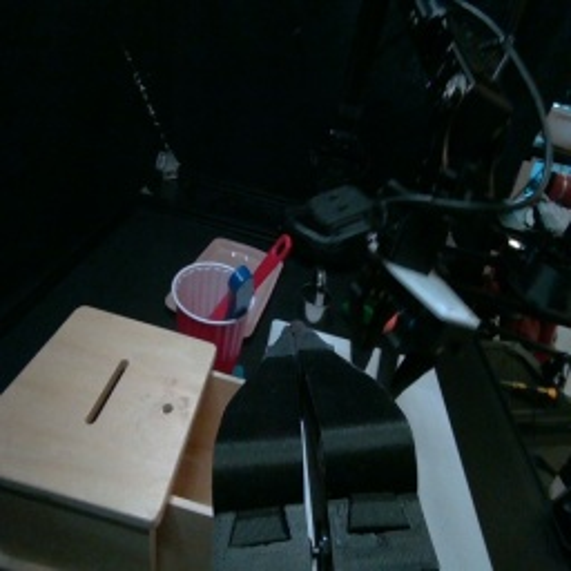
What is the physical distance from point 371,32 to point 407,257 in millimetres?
311

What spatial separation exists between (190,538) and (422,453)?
327 millimetres

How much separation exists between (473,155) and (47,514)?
38.5 cm

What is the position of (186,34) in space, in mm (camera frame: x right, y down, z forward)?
(-231, -446, 788)

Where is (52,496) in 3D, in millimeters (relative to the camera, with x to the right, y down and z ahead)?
(-148, 97, 216)

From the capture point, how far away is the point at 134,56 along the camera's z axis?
2.287 ft

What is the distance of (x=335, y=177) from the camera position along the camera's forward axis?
58.3 cm

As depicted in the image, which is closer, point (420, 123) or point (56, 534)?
point (56, 534)

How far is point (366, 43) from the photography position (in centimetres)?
48.8

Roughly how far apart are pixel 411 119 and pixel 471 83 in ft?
1.809

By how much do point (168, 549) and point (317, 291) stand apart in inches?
16.04

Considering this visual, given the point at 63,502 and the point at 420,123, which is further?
the point at 420,123

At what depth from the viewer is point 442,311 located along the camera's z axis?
26.8 cm

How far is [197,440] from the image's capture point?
325 mm

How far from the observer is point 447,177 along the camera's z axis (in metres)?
0.293

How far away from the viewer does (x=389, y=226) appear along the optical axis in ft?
0.963

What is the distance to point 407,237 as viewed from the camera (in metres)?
0.287

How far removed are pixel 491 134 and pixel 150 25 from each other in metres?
0.711

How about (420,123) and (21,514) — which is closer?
(21,514)

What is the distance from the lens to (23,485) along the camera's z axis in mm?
216

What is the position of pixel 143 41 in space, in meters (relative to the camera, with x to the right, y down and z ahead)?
(-0.298, -0.393, 0.713)
